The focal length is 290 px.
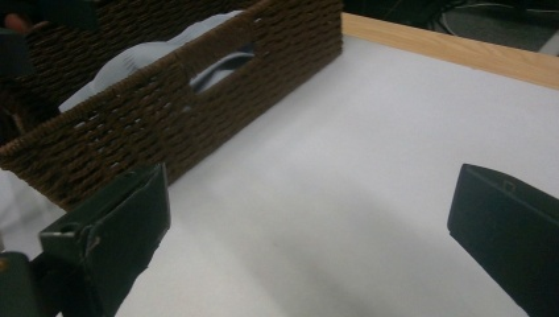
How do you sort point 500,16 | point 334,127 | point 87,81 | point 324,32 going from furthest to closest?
1. point 500,16
2. point 87,81
3. point 324,32
4. point 334,127

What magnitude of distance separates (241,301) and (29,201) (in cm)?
29.8

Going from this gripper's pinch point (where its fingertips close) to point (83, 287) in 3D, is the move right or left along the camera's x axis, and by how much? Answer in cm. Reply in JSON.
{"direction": "left", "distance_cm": 4.7}

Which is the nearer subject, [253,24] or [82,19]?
[82,19]

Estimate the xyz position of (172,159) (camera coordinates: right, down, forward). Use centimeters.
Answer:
(-10.8, 0.1, 29.0)

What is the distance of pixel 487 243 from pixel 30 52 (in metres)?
0.507

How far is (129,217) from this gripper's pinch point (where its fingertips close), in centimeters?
6.4

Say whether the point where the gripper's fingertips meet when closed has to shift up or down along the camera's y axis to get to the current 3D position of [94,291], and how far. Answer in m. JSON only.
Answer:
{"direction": "down", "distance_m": 0.020}

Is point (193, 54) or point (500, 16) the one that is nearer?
point (193, 54)

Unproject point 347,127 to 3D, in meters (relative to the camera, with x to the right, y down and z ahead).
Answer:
(0.075, -0.034, 0.313)

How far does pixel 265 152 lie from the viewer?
0.312 m

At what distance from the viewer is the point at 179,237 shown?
0.868 feet

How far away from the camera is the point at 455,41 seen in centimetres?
41.2

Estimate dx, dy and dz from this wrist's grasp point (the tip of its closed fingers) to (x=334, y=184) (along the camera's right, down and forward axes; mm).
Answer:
(43, 18, 158)

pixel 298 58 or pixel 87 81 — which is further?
pixel 87 81

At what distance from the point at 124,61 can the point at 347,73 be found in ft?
0.912

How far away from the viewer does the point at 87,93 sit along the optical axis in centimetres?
37.6

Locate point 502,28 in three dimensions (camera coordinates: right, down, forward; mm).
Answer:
(1114, -645, 1416)

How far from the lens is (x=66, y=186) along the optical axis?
235 millimetres

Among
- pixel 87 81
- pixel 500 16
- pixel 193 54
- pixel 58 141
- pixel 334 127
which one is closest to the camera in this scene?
pixel 58 141

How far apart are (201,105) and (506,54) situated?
1.291ft

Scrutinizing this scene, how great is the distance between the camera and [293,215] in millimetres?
256

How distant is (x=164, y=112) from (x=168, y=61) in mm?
47

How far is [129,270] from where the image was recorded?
0.067 metres

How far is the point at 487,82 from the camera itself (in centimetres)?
31.7

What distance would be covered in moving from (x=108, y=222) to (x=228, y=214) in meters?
0.214

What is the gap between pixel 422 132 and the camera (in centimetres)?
28.9
